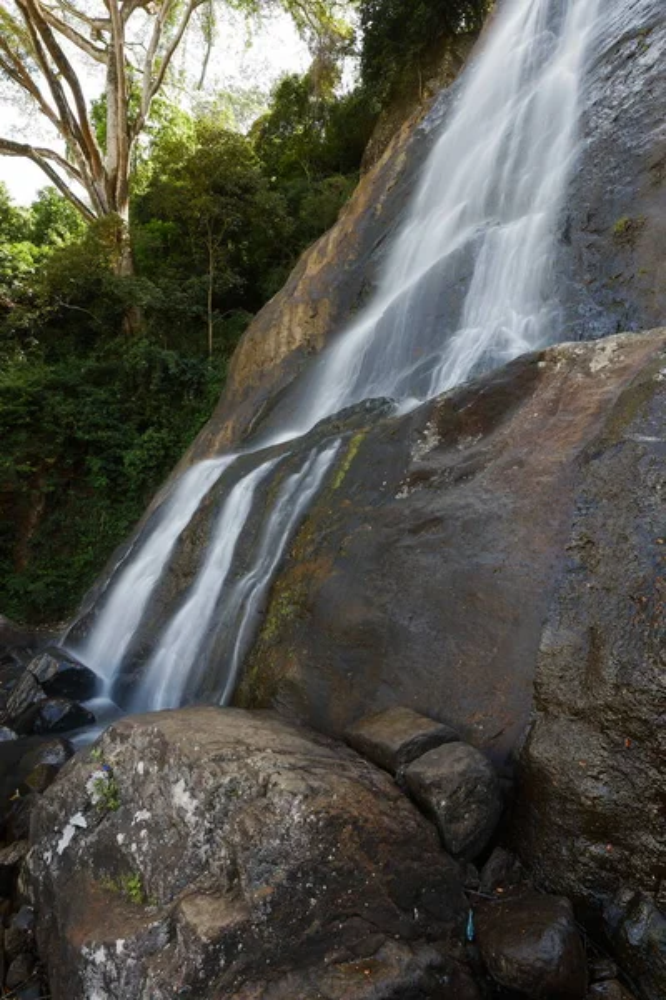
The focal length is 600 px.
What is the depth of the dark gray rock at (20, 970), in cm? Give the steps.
Endpoints: (22, 952), (14, 991)
True span ~ 19.8 cm
Apparent span = sqrt((22 - 14)**2 + (991 - 952)**2) = 40 px
Distance from the camera = focal length * true span / apparent span = 600 * 19.8 / 40 = 297.0 cm
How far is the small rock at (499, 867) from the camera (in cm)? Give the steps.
Endpoints: (500, 847), (500, 893)
True span ~ 21.9 cm
Apparent span = 893 - 847 = 46 px
Distance from the camera = focal length * true span / apparent span = 600 * 21.9 / 46 = 285.7 cm
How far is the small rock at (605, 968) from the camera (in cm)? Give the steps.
Endpoints: (588, 969), (617, 969)
True span ~ 11.7 cm
Apparent span = 617 - 588 = 29 px
Distance from the camera = focal length * true span / apparent span = 600 * 11.7 / 29 = 242.1 cm
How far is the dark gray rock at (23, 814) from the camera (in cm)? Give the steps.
Endpoints: (26, 794), (13, 841)
True span ~ 34.4 cm
Apparent span = sqrt((26 - 13)**2 + (841 - 794)**2) = 49 px
Distance from the camera = focal length * true span / apparent span = 600 * 34.4 / 49 = 421.2 cm
